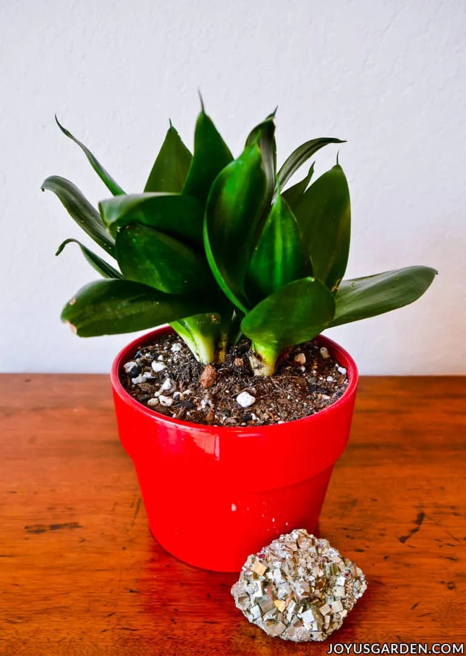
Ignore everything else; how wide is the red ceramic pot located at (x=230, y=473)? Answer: Around 153 millimetres.
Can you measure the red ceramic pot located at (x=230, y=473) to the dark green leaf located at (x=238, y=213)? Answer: Around 151 millimetres.
